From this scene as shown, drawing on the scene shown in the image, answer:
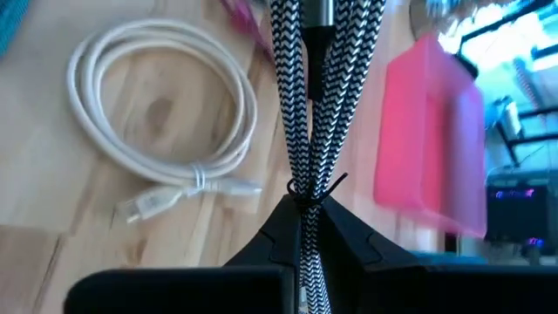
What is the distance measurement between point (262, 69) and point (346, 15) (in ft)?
0.78

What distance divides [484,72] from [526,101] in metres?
0.69

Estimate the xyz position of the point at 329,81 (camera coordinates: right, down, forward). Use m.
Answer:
(0.012, -0.021, 0.078)

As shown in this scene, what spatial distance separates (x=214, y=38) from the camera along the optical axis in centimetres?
25.3

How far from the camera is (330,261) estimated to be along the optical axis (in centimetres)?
8.0

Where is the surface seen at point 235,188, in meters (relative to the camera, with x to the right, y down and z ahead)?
(-0.042, 0.027, 0.239)

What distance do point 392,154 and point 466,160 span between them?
0.625 feet

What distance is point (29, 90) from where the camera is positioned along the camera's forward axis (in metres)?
0.18

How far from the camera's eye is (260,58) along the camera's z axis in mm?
299

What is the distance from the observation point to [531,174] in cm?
256.0

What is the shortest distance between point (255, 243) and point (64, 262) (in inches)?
7.20

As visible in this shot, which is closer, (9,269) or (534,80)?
(9,269)

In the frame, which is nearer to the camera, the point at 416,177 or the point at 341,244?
the point at 341,244

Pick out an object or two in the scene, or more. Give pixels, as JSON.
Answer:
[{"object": "thin tie", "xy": [305, 185]}]

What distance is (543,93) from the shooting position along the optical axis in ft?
10.42

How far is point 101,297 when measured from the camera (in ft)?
0.12

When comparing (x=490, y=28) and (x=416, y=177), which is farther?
(x=490, y=28)

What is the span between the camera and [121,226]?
0.662ft
